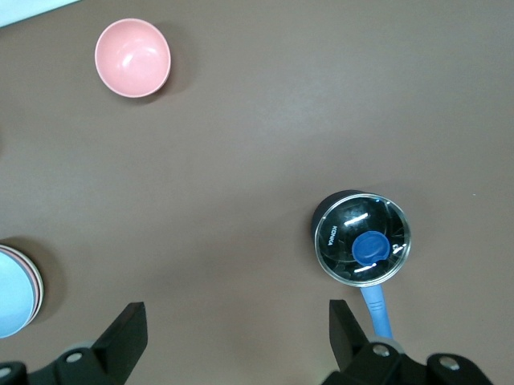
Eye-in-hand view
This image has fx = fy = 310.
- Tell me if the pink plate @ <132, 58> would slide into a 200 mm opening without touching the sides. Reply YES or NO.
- YES
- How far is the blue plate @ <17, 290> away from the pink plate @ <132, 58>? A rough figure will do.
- 527 mm
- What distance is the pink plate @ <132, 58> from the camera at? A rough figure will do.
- 595 mm
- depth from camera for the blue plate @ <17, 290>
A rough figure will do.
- 631 mm
